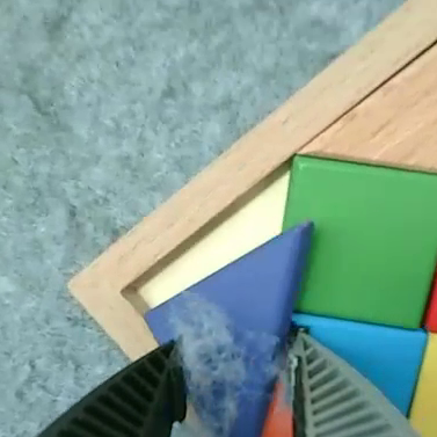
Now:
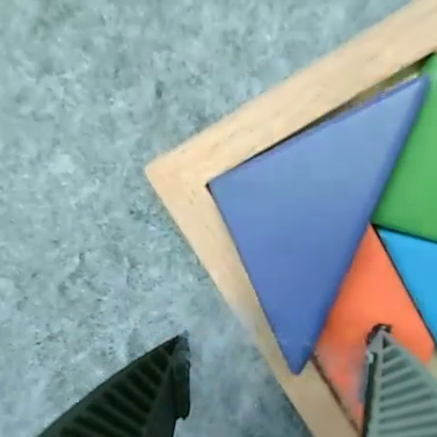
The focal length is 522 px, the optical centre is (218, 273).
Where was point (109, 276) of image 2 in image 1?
[59, 378]
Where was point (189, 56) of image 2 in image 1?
[93, 181]
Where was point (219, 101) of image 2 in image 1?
[127, 215]
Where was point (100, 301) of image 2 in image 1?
[55, 402]
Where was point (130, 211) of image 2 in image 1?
[67, 318]
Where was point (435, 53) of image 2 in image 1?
[296, 155]
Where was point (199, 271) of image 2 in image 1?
hidden
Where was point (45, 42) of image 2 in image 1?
out of view
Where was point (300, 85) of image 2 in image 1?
[186, 197]
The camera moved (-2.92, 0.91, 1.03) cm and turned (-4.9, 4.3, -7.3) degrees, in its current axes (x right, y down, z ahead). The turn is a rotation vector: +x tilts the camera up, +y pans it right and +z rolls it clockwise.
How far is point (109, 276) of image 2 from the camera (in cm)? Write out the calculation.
Match in image 1: (59, 378)
Lens distortion: small
Without the rotation = (59, 378) rotated by (4.9, -4.3, 7.3) degrees = (8, 311)
Disparity in x = 8 - 109 = -101 px
Pixels from centre = 8 - 218 = -210 px
Depth = (focal length · move right - pixels from centre · move ahead) / disparity = (522 · (-2.92) - (-210) · 1.03) / (-101) = (-1524.24 - (-216.3)) / (-101) = -1307.94 / (-101) = 12.9 cm
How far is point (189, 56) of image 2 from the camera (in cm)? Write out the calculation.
Match in image 1: (93, 181)
Lens distortion: small
Without the rotation = (93, 181) rotated by (4.9, -4.3, 7.3) degrees = (64, 113)
Disparity in x = 64 - 189 = -125 px
Pixels from centre = 64 - 218 = -154 px
Depth = (focal length · move right - pixels from centre · move ahead) / disparity = (522 · (-2.92) - (-154) · 1.03) / (-125) = (-1524.24 - (-158.62)) / (-125) = -1365.62 / (-125) = 10.9 cm
